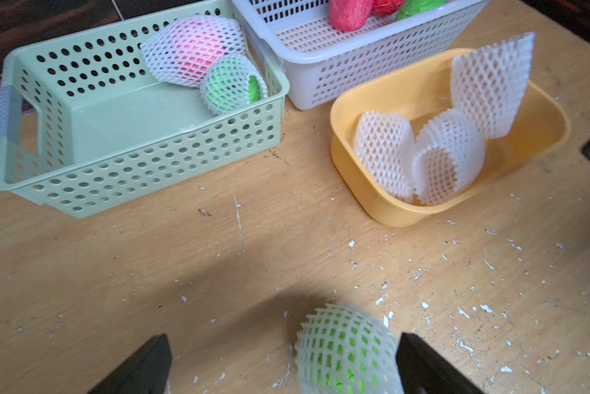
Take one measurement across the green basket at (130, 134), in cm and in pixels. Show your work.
Real span: about 21.6 cm
Edge pixels: (111, 24), (155, 190)
Apparent span = sqrt((155 - 111)^2 + (190 - 24)^2) = 172 px
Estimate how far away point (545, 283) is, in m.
0.25
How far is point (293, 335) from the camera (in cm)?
23.5
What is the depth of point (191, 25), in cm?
30.0
